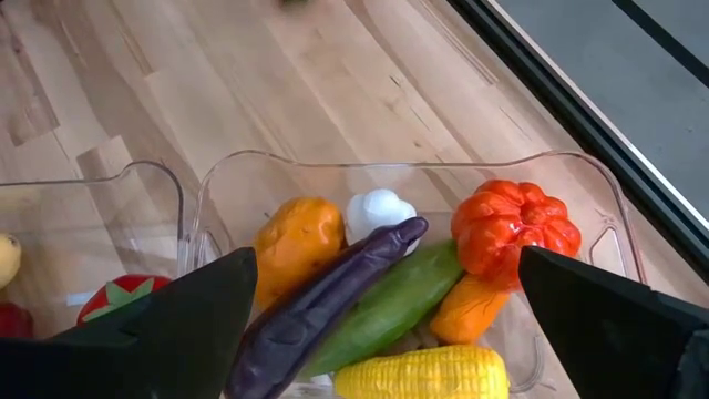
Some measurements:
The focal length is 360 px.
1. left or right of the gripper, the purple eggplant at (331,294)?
left
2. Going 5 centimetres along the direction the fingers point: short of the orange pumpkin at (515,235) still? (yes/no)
yes
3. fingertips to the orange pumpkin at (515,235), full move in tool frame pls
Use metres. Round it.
right: 0.09 metres; down: 0.04 metres; forward: 0.11 metres
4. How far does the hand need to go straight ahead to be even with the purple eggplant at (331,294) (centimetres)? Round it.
9 centimetres
